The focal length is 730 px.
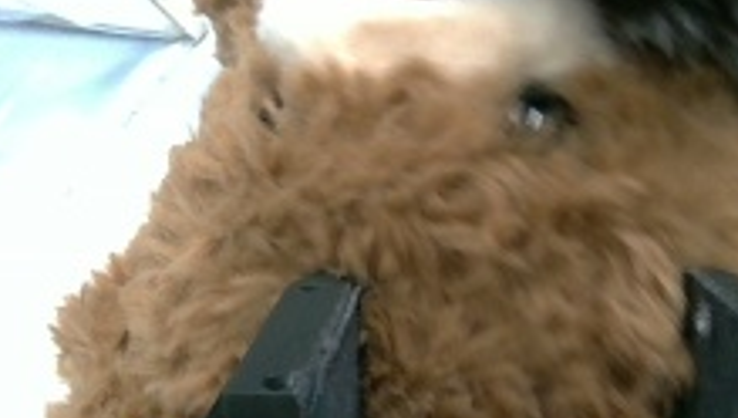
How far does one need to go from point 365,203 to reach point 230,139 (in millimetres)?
30

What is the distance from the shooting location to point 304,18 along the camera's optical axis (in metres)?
0.115

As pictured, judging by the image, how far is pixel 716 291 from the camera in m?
0.086

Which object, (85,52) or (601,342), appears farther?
(85,52)

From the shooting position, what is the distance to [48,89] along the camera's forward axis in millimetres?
302

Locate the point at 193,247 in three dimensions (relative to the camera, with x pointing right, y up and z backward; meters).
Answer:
(-0.025, -0.006, -0.111)

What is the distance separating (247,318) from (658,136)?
0.061 m

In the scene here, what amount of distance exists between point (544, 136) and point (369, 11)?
0.035 m

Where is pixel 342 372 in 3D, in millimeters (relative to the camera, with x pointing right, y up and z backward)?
(-3, -19, -83)

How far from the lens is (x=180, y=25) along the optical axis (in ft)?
0.986

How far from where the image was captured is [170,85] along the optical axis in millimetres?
292

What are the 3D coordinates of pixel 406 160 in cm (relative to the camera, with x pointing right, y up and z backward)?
(0.5, 0.6, -9.9)

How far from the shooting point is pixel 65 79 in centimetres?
30.5

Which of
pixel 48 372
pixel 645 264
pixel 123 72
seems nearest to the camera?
pixel 645 264

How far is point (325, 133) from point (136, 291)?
43 millimetres

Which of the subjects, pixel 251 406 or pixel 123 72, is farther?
pixel 123 72

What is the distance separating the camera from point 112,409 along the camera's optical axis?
12.3 centimetres

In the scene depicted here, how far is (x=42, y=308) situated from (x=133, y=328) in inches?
5.18

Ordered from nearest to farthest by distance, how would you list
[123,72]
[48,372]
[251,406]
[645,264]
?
1. [251,406]
2. [645,264]
3. [48,372]
4. [123,72]

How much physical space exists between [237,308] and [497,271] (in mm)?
36

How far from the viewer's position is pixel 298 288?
0.310 ft

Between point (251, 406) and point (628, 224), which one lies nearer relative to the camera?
point (251, 406)

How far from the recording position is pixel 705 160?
97 mm
